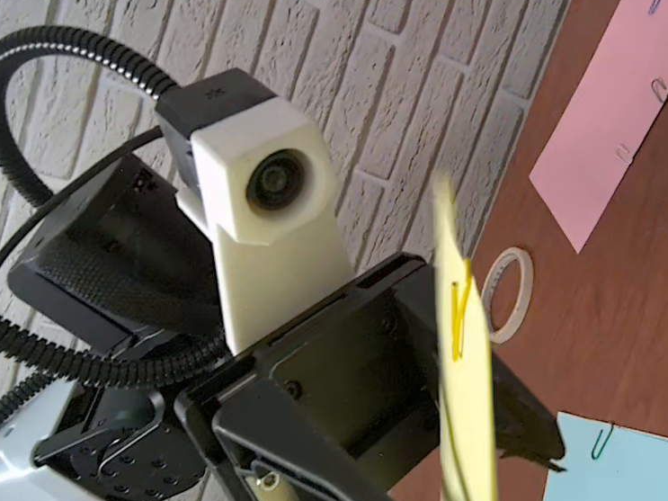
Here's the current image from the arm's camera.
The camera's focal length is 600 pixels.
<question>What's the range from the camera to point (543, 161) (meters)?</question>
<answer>Looks like 0.586 meters.</answer>
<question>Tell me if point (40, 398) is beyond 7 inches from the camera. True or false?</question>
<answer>true</answer>
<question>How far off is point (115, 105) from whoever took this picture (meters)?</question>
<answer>Around 0.721 meters.</answer>
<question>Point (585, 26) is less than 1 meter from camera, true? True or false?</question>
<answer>true</answer>
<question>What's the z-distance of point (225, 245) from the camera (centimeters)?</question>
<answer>Maybe 20.3 centimeters.</answer>
